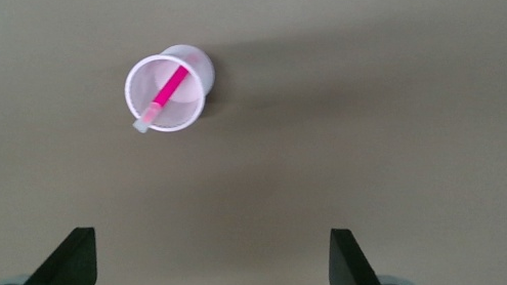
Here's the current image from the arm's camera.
To line the gripper up with the pink marker at (160,100), it should move 3 inches left and 1 inch up.
Measured along the approach axis, the fingertips are short of the pink marker at (160,100) by 12 inches.
